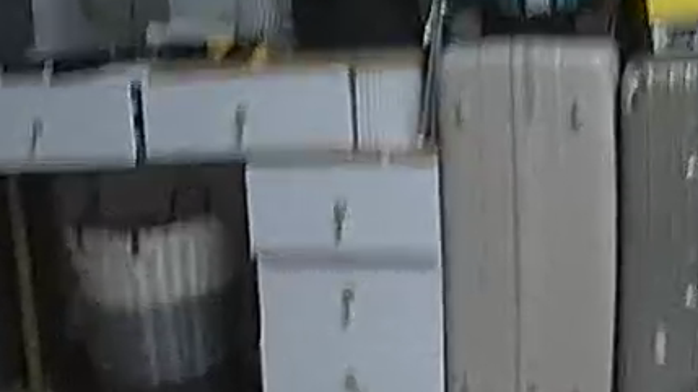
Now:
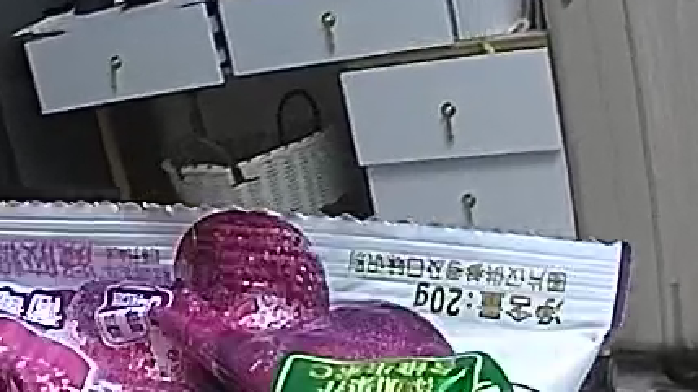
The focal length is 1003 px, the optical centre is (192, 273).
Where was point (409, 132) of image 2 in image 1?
[301, 227]
